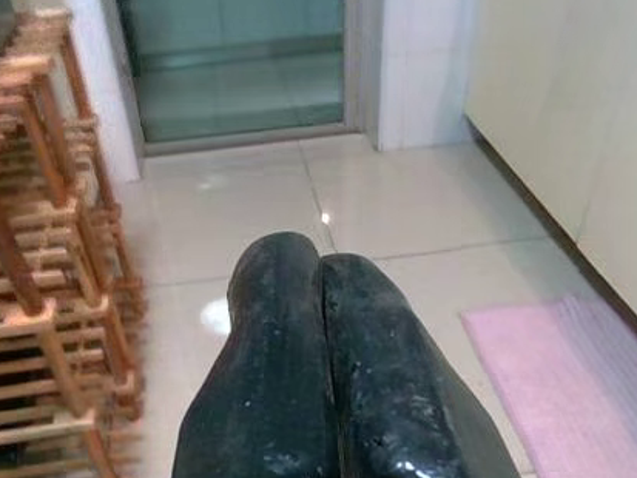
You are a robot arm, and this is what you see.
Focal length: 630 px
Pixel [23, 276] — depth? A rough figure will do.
Approximately 23 in.

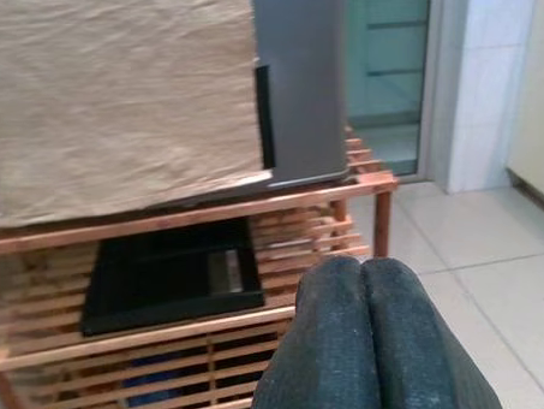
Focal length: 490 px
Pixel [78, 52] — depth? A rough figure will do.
Approximately 19 in.

